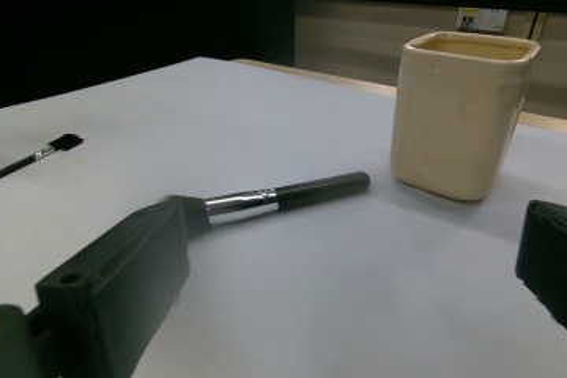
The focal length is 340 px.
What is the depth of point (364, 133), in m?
0.373
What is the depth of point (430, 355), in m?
0.165
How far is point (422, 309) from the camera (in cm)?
18.7
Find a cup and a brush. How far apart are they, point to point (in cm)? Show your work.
Cup: at (463, 70), depth: about 21.3 cm
Brush: at (66, 140), depth: about 36.7 cm
Gap across the image: about 36.4 cm
Depth gap = 36.7 - 21.3 = 15.4 cm
Total distance = sqrt(gap across the image^2 + depth gap^2) = sqrt(36.4^2 + 15.4^2) = 39.5 cm
